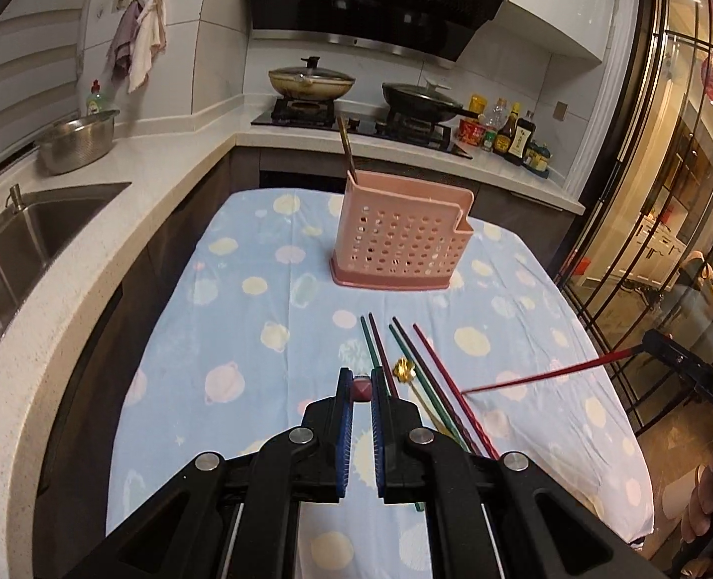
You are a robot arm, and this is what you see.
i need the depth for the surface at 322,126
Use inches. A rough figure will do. 35 in
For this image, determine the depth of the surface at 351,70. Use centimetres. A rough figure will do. 111 cm
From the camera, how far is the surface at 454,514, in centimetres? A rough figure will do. 4 cm
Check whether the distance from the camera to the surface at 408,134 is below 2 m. Yep
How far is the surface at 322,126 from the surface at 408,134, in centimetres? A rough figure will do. 32 cm
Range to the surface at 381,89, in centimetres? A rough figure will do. 118 cm
